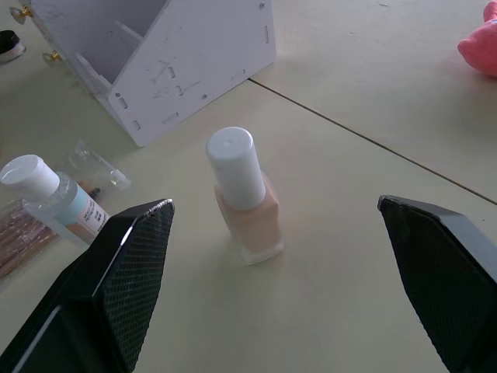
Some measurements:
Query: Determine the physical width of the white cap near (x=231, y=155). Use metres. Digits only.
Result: 0.023
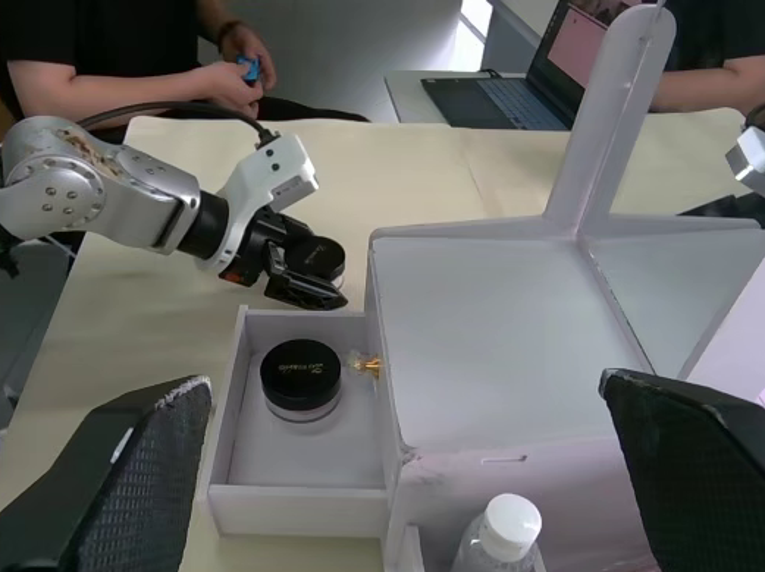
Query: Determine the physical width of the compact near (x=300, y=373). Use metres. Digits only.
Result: 0.049
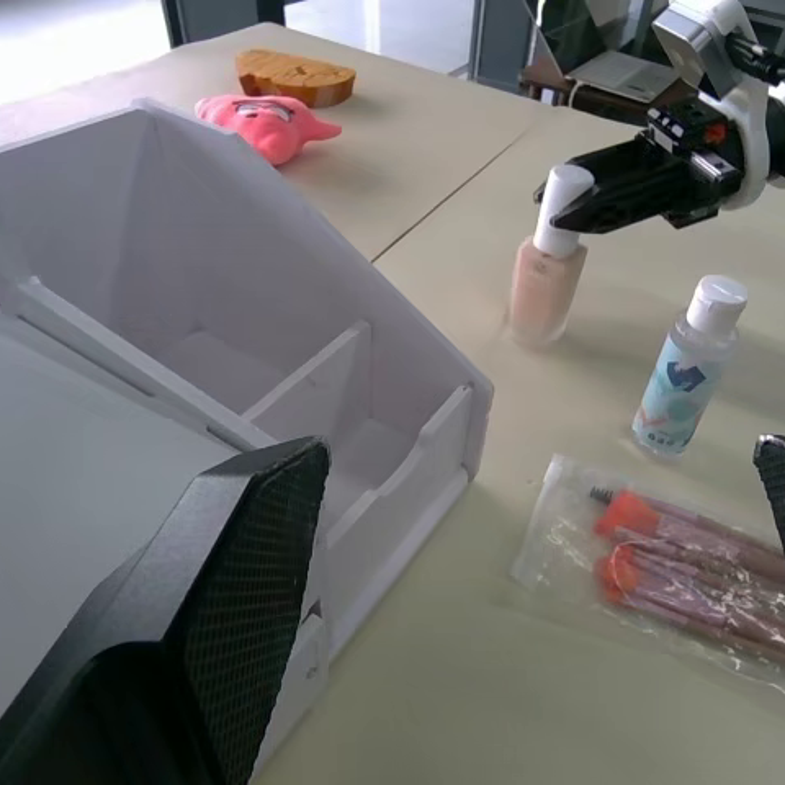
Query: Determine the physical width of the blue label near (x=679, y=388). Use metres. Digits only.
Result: 0.029
